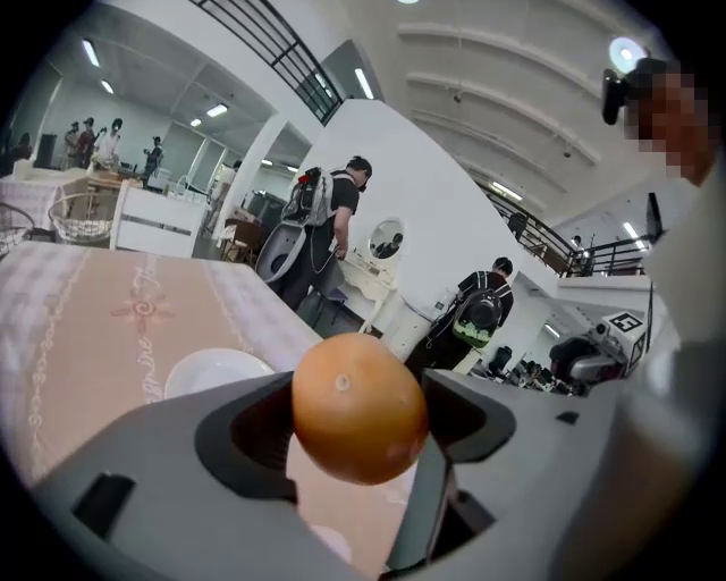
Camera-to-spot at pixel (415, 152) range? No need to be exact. About 2.2 m.
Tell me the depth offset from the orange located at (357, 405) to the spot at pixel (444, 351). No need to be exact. About 1.4 m.
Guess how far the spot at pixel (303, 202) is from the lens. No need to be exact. About 1.1 m.
